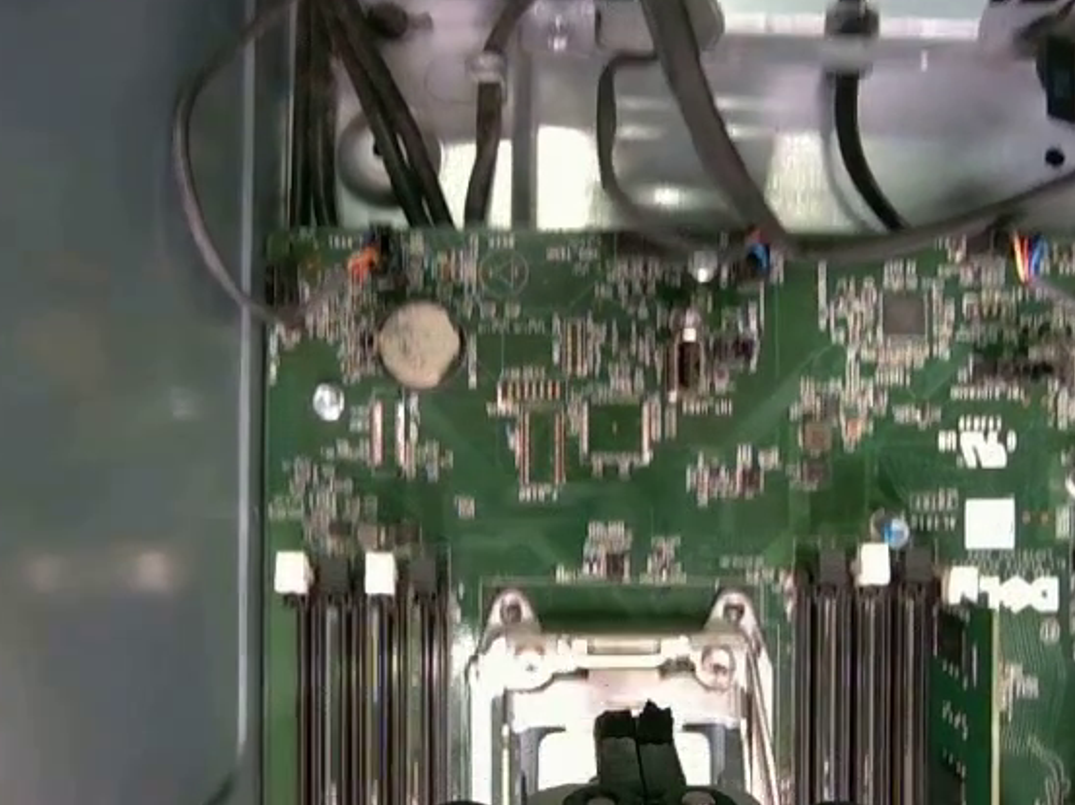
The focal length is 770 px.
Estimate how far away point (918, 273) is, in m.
0.197
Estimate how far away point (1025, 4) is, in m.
0.202
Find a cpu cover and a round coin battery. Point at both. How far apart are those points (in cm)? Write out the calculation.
Cpu cover: at (607, 665), depth ≈ 18.8 cm
Round coin battery: at (418, 343), depth ≈ 18.8 cm
Offset in the image plane ≈ 9.1 cm
Depth offset = 18.8 - 18.8 = 0.0 cm
Straight-line distance = √(offset in the image plane² + depth offset²) = √(9.1² + 0.0²) = 9.1 cm
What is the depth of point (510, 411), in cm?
19.4
